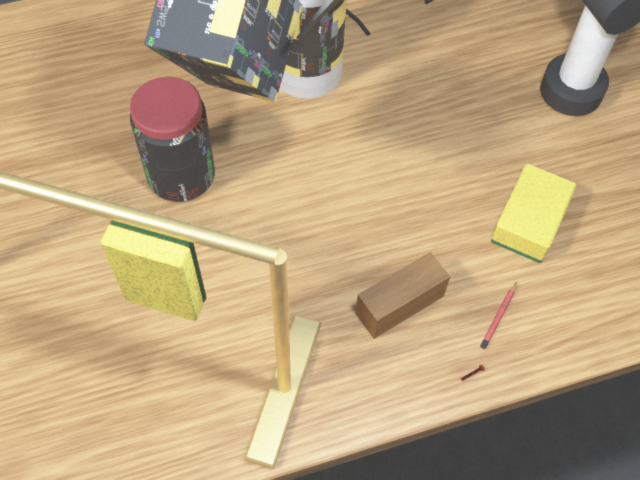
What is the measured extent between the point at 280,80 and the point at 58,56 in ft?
1.380

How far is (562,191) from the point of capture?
3.124 feet

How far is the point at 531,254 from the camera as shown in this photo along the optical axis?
0.944 m

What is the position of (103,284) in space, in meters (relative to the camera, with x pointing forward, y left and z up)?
(0.929, 0.235, -0.048)

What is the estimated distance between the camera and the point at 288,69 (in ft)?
3.347

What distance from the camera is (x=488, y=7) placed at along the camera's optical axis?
3.736ft

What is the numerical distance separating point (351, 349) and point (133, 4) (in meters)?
0.559

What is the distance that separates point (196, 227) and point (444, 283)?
1.154 feet

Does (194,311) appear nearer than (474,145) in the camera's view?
Yes

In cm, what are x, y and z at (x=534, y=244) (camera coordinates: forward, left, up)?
(92.5, -23.2, -0.5)

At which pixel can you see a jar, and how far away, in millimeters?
[173, 138], 876 millimeters

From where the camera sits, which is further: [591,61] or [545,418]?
[545,418]

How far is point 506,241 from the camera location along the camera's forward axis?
94.6 centimetres

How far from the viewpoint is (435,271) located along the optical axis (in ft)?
2.920

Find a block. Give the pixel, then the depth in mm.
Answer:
[401, 295], 876 mm

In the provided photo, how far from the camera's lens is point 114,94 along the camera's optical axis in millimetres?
1056

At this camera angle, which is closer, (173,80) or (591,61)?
(173,80)

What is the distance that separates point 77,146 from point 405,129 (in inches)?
15.47

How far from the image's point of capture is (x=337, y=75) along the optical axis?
1.052 meters
